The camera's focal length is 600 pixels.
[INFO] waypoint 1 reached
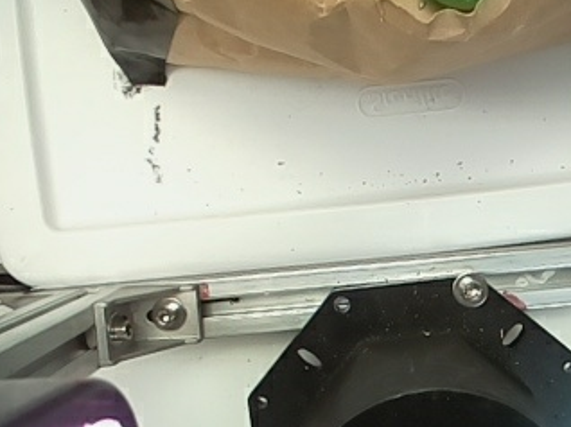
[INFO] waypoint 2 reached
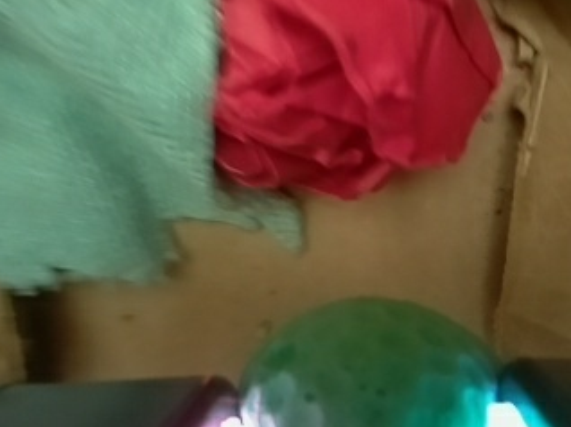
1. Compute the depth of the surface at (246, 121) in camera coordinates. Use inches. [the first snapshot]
11.3
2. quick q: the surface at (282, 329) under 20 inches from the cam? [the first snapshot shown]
yes
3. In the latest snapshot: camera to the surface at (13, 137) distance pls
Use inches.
4.2
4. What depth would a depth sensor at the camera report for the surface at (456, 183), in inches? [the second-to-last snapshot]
10.9
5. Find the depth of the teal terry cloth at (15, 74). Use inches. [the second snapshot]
4.0
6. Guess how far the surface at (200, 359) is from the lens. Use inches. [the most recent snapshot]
5.3
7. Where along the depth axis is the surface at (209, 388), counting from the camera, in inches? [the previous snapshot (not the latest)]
11.4
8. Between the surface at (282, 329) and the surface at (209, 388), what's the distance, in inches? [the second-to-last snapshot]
1.8
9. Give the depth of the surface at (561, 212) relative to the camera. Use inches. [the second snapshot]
4.6
